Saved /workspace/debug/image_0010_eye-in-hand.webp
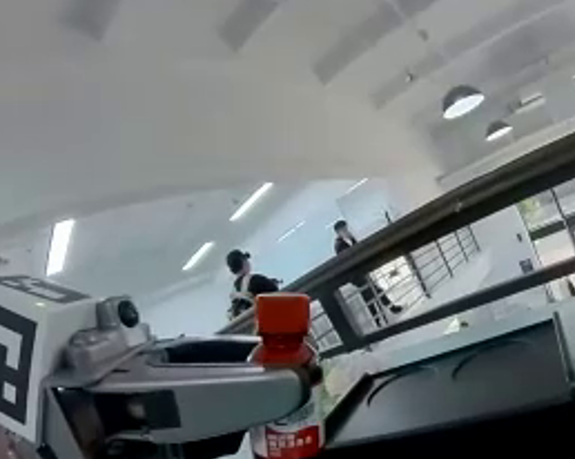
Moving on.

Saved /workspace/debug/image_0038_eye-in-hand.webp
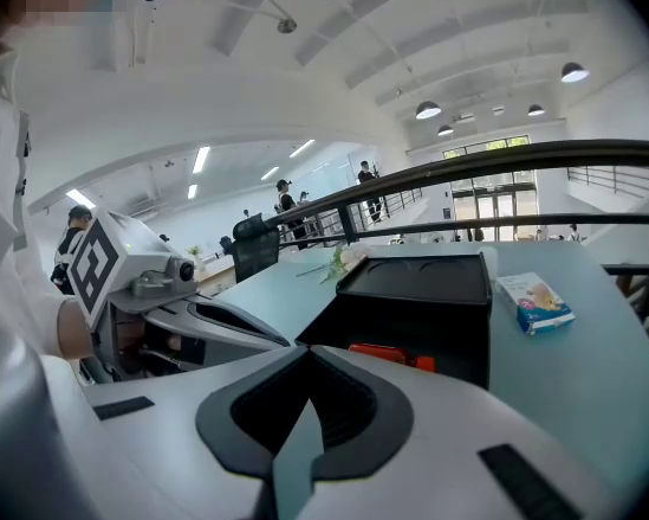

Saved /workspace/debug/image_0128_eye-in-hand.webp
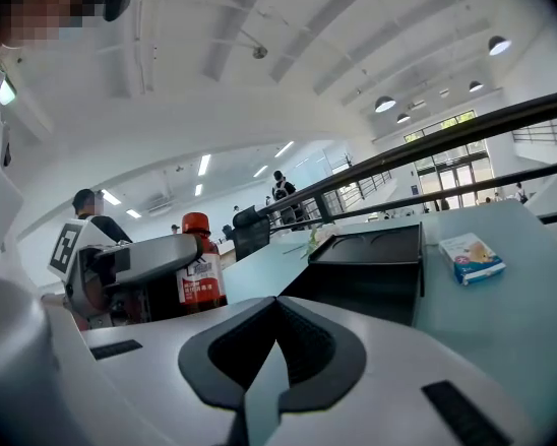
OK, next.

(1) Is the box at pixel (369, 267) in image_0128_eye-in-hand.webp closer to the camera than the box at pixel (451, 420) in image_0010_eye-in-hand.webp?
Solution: No.
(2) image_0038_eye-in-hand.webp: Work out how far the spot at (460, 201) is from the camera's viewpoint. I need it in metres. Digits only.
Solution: 4.77
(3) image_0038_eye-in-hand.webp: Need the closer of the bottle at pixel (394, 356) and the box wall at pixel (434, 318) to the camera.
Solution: bottle
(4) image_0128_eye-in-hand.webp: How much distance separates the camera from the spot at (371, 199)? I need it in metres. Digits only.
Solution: 4.06
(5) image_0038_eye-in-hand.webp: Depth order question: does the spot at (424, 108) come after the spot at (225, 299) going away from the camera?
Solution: Yes.
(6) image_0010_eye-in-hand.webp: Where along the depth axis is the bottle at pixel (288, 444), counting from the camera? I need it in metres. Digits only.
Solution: 0.16
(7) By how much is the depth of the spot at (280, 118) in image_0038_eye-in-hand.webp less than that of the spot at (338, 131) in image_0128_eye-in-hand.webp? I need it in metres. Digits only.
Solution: 1.70
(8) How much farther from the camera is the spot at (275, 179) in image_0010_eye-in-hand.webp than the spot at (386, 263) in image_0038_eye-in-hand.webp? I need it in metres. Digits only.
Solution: 3.14
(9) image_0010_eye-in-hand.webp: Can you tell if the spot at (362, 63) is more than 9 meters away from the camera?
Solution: No.
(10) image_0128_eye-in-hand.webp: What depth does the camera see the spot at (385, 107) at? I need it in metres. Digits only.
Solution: 2.50
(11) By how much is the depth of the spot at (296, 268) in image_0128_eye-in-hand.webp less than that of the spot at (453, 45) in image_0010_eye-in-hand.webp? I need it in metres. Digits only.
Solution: 3.77
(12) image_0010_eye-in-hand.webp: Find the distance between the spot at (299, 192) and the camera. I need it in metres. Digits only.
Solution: 5.54
